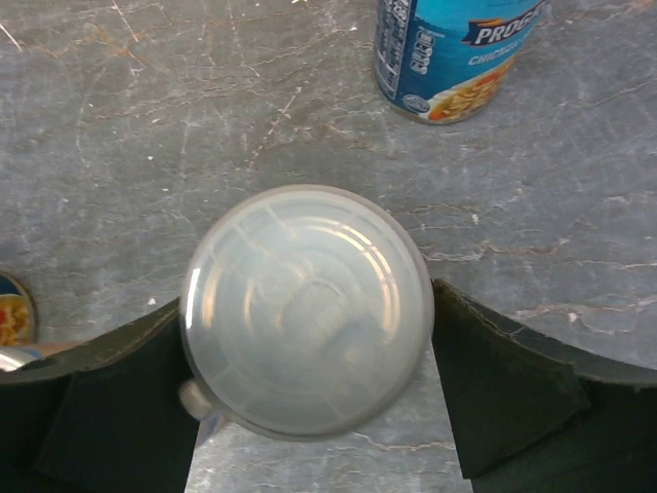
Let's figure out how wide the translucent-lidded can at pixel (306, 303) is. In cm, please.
6.7
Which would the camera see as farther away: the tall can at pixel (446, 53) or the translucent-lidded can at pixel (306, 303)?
tall can
